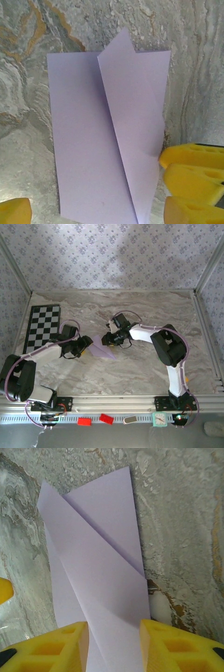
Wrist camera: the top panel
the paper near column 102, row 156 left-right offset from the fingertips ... right by 0.4 centimeters
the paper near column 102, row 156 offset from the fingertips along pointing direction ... 5.7 centimeters
